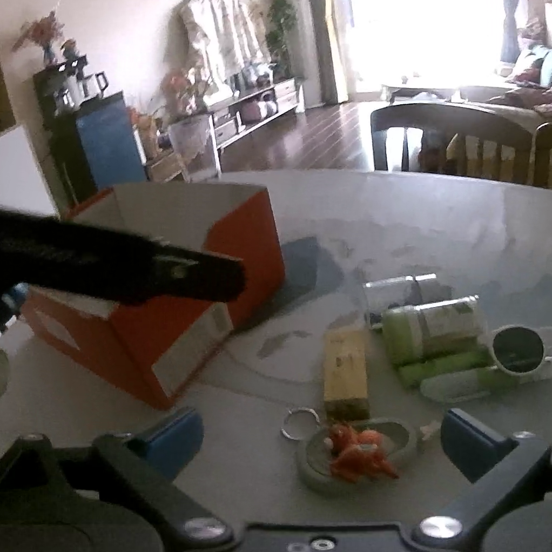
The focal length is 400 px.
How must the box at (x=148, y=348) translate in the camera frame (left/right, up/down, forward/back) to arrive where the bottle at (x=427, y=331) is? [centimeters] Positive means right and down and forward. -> +21.6, -1.3, +1.2
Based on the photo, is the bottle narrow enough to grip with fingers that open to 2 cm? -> no
